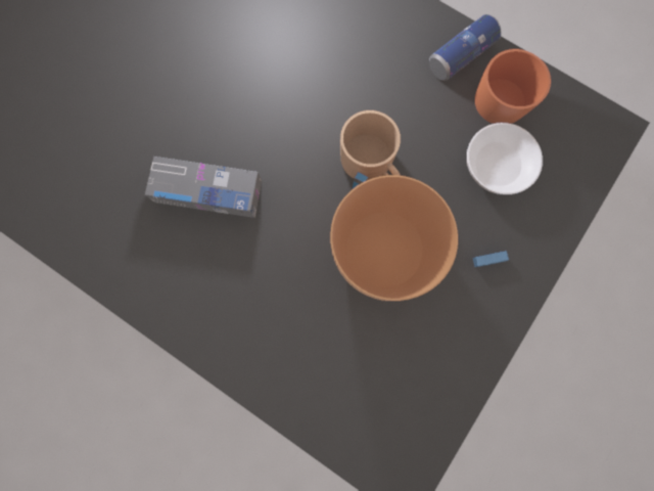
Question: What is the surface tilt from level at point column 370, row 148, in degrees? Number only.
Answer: 0

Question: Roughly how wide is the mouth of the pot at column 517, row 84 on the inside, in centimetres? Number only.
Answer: 10.1

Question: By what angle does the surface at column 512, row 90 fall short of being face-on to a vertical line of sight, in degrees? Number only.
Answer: 1

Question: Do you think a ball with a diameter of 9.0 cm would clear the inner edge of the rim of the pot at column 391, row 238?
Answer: yes

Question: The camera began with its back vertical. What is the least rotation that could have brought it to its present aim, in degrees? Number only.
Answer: 80

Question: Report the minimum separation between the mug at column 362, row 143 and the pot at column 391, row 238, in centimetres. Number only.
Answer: 1.3

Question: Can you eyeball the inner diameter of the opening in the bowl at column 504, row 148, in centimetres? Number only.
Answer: 12.4

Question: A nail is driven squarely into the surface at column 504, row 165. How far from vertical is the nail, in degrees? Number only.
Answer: 0

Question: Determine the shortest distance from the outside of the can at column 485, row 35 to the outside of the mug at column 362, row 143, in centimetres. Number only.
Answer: 15.4

